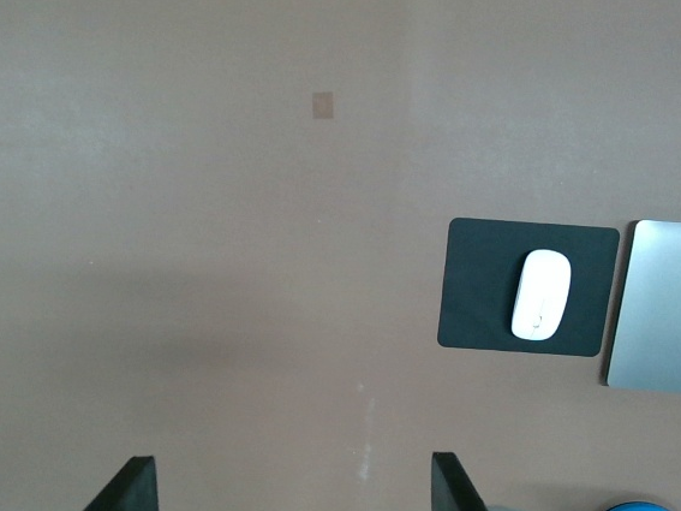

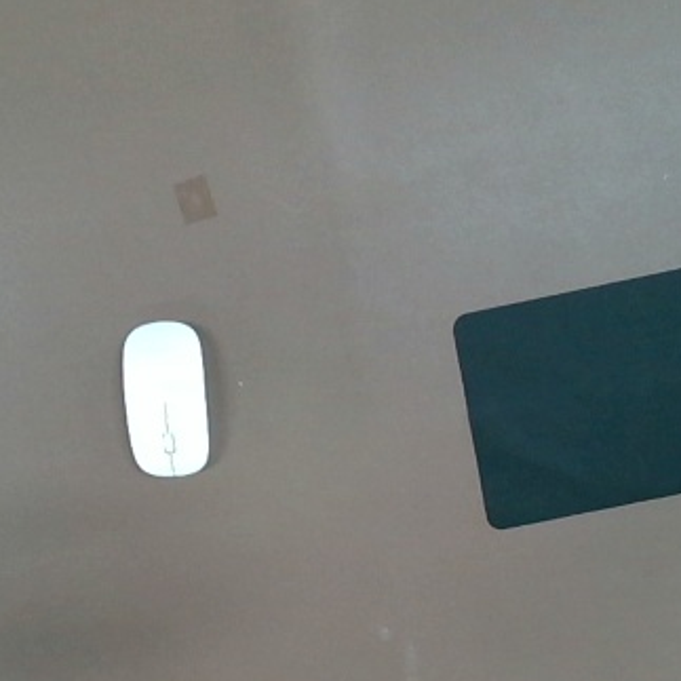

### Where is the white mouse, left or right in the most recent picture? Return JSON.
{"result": "left"}

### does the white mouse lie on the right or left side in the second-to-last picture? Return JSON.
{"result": "right"}

